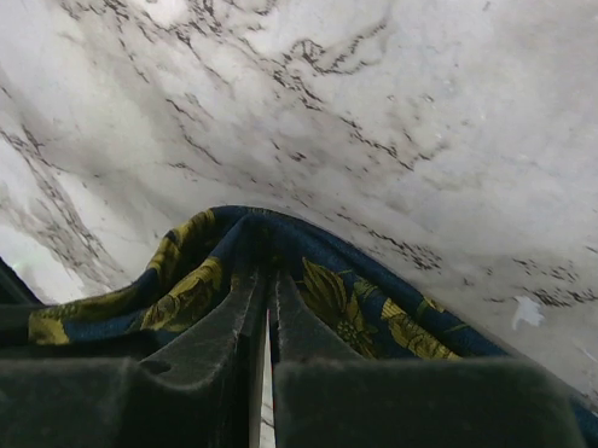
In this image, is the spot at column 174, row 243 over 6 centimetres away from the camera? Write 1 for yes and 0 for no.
1
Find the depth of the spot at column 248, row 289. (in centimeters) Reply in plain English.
Depth: 12.3 centimetres.
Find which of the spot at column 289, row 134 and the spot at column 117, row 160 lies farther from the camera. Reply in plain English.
The spot at column 117, row 160.
